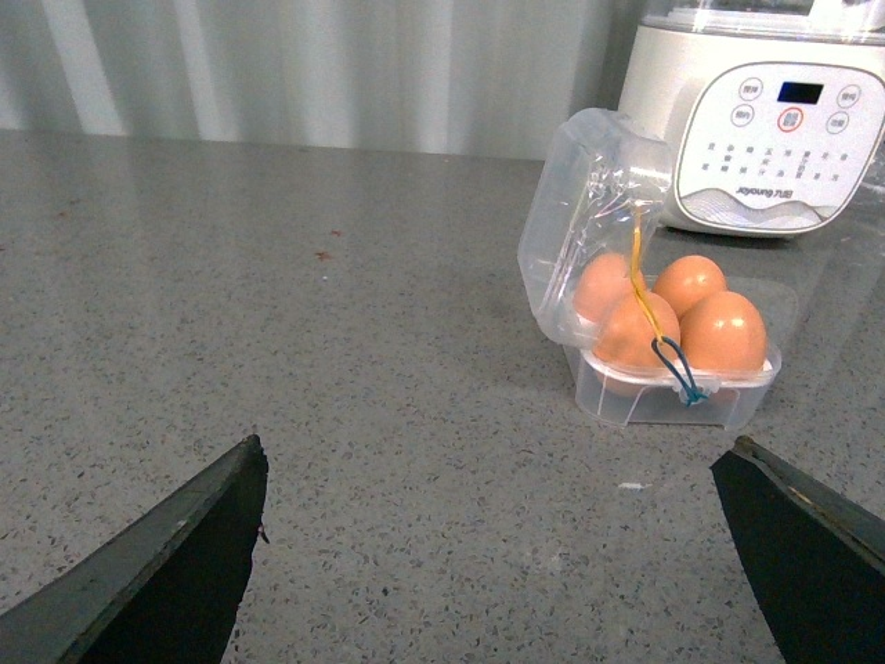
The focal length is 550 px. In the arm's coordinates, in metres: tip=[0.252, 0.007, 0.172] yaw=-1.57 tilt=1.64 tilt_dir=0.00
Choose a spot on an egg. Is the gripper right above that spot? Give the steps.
Egg: at (723, 328)
Going straight down, the gripper lands: below the image
Gap right in the image ≈ 0.127 m
Gap up in the image ≈ 0.153 m
Image right, in the arm's axes = (cos(yaw), sin(yaw)) = (cos(-1.57), sin(-1.57)) = (0.001, -1.000)
Image up, in the arm's axes = (-sin(yaw), cos(yaw)) = (1.000, 0.001)
Move = gap right × image right + gap up × image up = 0.127 × (0.001, -1.000) + 0.153 × (1.000, 0.001) = (0.153, -0.127) m
Goal = tip + move = (0.252, 0.007) + (0.153, -0.127) = (0.405, -0.120) m
Length of the move = √(0.153² + (-0.127)²) = 0.199 m
Lined up (within 0.02 m)? 0.199 ≥ 0.02, so no
